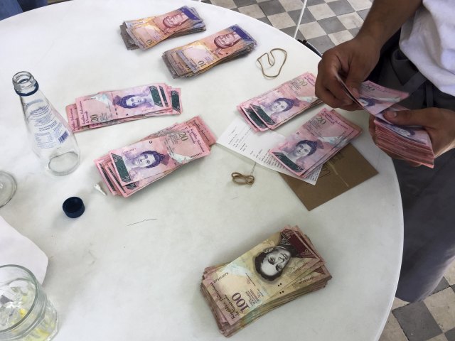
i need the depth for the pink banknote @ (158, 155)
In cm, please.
Somewhere near 85.9 cm.
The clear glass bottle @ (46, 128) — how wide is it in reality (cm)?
That'd be about 5.6 cm.
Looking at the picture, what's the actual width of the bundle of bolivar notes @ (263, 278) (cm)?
That'd be about 8.3 cm.
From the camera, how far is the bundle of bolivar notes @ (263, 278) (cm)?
That's 74.5 cm.
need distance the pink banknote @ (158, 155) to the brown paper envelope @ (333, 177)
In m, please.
Around 0.271 m, point to point.
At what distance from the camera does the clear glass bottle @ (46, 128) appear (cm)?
Looks like 80.3 cm.
